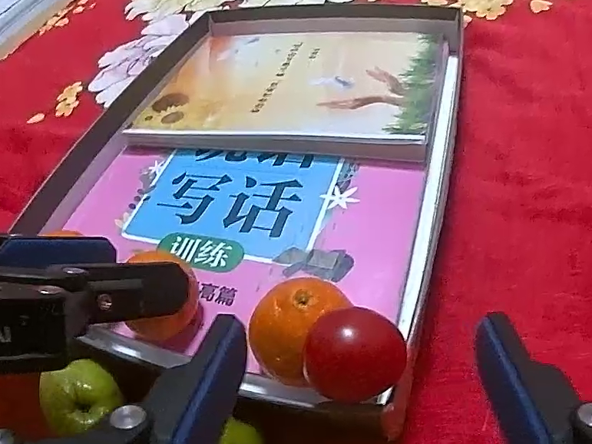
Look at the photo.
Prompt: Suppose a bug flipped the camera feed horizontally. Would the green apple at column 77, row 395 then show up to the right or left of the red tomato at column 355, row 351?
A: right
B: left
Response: A

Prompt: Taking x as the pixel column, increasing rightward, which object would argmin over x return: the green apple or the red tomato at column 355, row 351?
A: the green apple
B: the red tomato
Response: A

